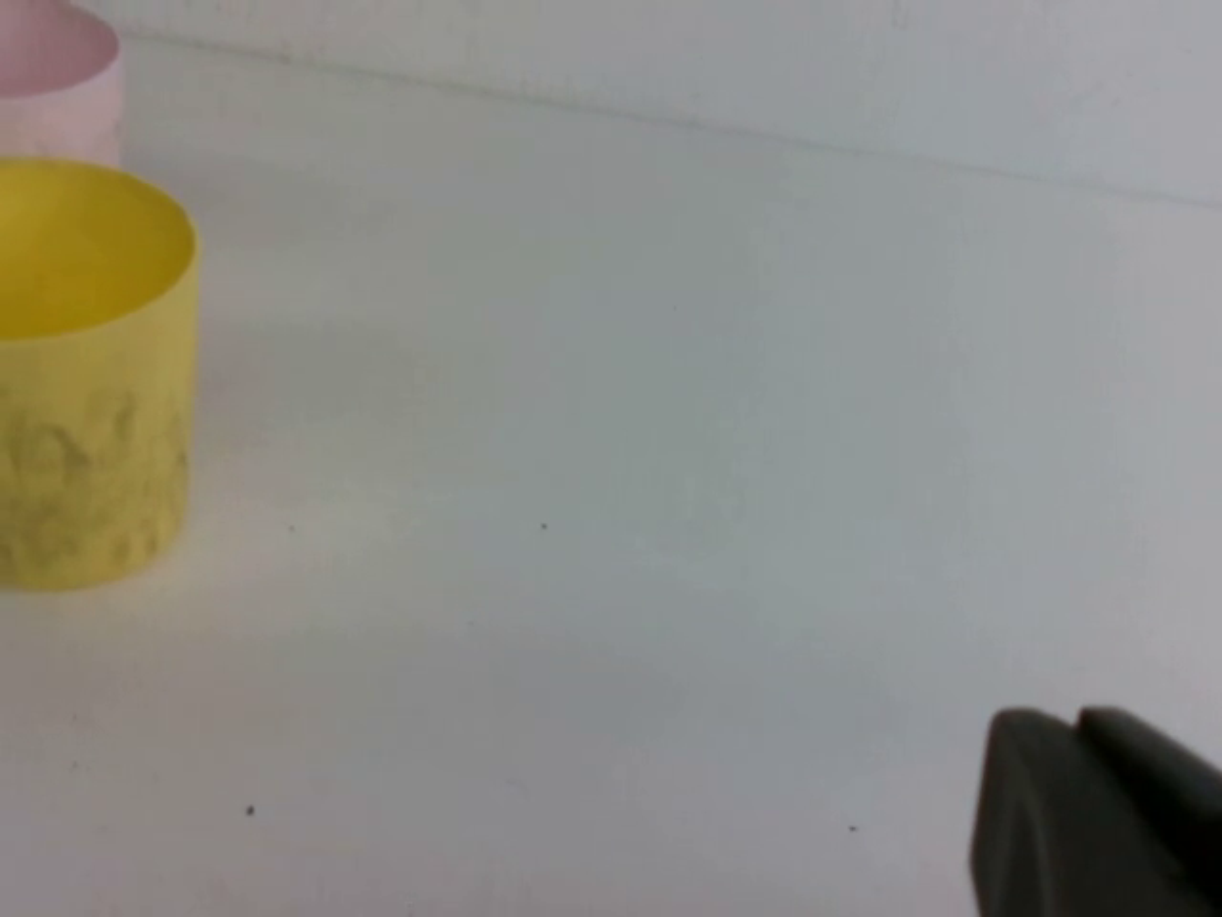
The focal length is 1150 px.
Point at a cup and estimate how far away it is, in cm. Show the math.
Pixel: (100, 262)
Opposite edges: (99, 167), (99, 581)
Size in pixels = 581 - 167 = 414 px
Real size ≈ 10.2 cm
Depth = focal length × real size / size in pixels = 1150 × 10.2 / 414 = 28.3 cm
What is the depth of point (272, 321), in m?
0.396
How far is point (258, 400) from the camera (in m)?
0.363
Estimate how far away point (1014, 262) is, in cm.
51.4
